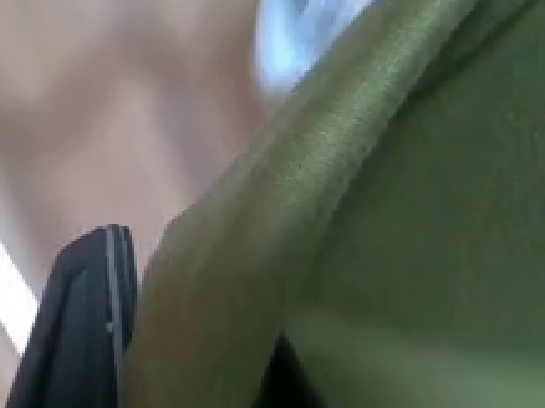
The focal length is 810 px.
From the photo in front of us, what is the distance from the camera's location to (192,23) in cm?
69.9

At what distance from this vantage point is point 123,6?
0.65m

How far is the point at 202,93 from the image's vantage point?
0.73 meters

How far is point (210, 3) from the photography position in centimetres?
70.4

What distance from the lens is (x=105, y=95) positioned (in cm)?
66.9

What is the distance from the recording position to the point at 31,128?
0.65 meters

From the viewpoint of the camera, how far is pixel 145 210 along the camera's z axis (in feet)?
2.47

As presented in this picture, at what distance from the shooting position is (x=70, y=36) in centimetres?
63.4

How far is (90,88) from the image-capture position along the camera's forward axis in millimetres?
661
